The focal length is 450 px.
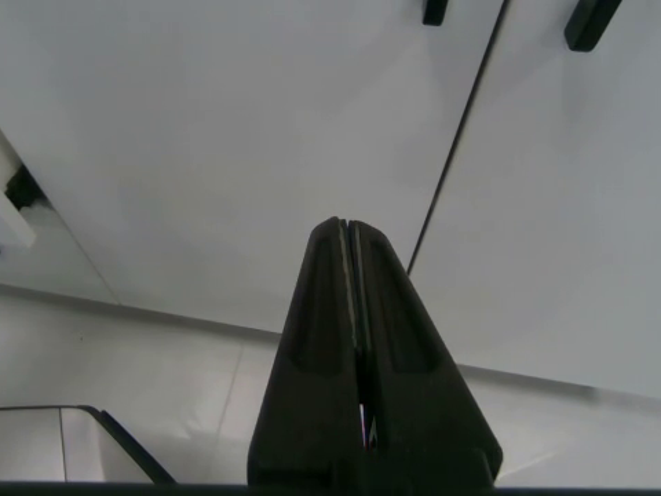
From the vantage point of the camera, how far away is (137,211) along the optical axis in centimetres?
44.5

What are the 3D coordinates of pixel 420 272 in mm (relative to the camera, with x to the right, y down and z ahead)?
(83, 22, 424)

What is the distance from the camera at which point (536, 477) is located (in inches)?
22.66

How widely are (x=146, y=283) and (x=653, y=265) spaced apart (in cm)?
53.0

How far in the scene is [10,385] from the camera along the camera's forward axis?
62.6cm

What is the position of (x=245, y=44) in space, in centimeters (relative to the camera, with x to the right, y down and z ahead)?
(-5.4, -12.8, 28.0)

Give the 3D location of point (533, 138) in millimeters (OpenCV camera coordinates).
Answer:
(128, -69, 289)

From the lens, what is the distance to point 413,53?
262mm

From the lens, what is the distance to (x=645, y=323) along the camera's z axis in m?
0.424

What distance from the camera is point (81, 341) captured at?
0.663 metres

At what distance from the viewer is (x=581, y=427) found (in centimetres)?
59.7

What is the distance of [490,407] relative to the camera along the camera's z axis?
60.4 centimetres

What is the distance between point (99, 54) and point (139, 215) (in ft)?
0.576

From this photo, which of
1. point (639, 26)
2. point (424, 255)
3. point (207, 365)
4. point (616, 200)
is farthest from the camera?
point (207, 365)

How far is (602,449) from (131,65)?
2.233 ft

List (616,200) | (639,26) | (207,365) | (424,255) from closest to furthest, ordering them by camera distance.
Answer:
(639,26) → (616,200) → (424,255) → (207,365)

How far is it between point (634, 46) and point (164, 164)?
33.6 cm

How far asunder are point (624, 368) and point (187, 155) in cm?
49.8

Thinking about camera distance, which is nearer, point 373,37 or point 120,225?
point 373,37

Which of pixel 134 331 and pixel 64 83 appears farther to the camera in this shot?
pixel 134 331

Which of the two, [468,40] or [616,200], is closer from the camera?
[468,40]

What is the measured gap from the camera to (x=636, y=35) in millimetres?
231

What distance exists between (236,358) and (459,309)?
353 mm
